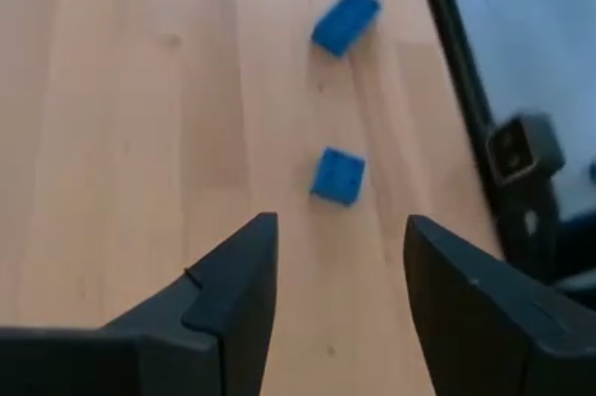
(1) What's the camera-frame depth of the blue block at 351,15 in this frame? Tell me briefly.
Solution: Roughly 16.8 inches.
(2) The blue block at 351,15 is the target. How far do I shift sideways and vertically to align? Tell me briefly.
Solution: 1.6 inches to the right and 0.8 inches up, roughly.
